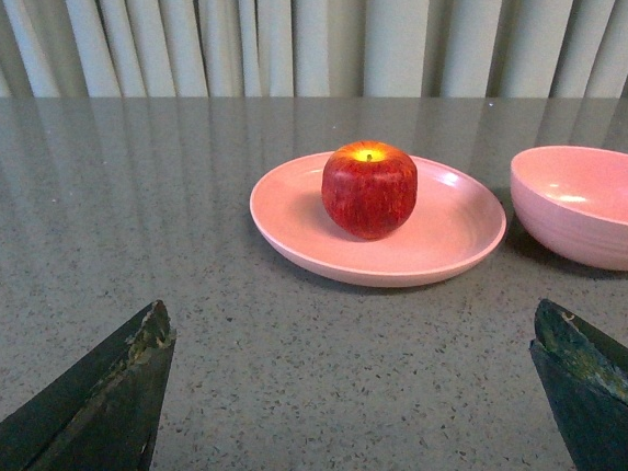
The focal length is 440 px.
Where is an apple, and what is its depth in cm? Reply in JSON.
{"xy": [368, 188], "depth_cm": 29.8}
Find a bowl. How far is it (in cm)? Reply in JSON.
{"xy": [589, 203], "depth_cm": 37.1}
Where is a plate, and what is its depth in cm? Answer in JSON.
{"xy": [436, 252], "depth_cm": 32.2}
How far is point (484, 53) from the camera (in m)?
0.682
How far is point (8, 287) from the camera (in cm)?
29.2
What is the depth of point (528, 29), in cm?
66.2
